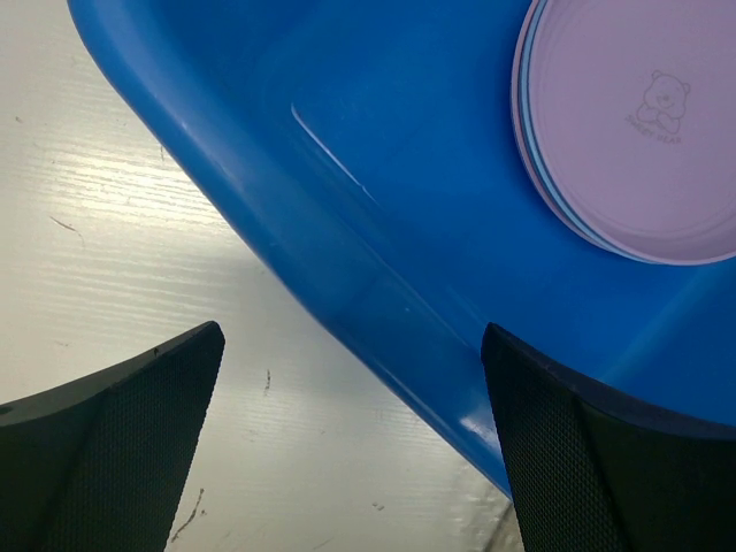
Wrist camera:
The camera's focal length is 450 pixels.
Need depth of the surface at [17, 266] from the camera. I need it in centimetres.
24.8 centimetres
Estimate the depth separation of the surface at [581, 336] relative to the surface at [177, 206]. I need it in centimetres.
5.0 centimetres
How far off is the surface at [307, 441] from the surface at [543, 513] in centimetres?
21.9 centimetres
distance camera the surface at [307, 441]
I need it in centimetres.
29.3 centimetres
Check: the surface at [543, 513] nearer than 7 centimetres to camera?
no
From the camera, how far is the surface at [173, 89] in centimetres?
12.2 centimetres
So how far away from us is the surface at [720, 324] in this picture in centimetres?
29.4 centimetres
